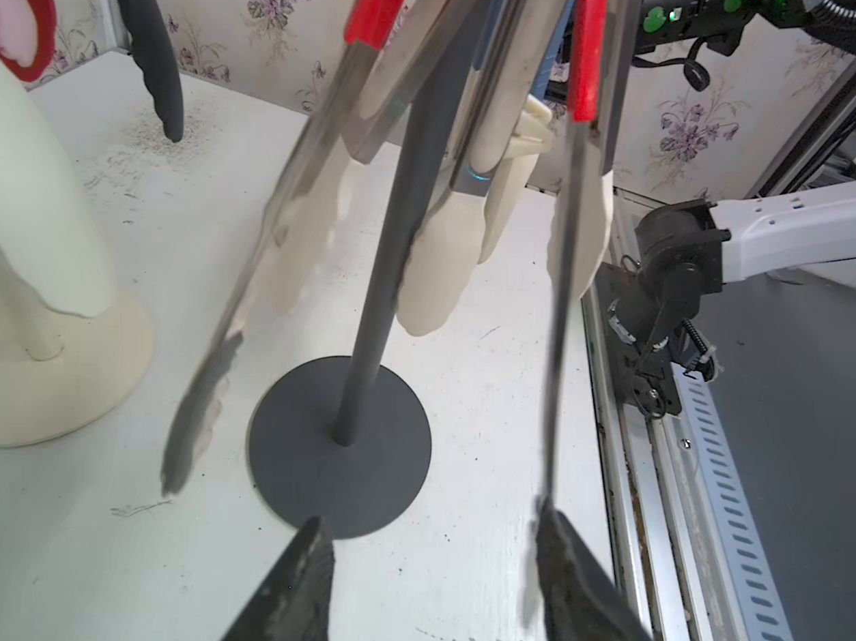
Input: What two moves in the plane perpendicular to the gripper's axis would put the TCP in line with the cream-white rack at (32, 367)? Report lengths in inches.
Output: 11.5in to the left; 4.6in down
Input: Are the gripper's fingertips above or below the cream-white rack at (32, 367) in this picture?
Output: Below
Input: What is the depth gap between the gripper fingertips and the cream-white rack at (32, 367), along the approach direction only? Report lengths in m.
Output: Around 0.205m
